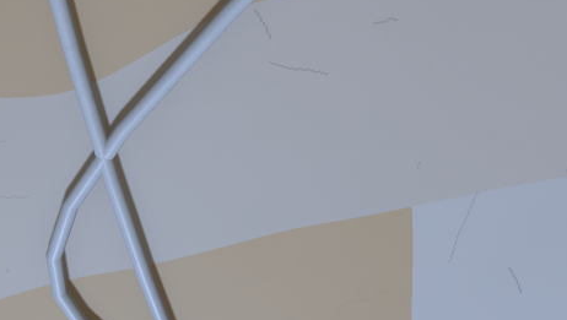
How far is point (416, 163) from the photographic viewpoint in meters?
0.17

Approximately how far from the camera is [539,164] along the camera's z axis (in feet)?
0.57

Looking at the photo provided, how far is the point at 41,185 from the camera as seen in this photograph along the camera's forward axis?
6.57 inches

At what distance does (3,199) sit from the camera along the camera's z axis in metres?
0.17

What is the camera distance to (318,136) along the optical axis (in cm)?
16.7

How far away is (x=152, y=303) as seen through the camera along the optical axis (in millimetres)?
177

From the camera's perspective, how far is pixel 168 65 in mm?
156

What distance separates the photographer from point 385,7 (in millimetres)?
157

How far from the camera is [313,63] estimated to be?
0.526 ft
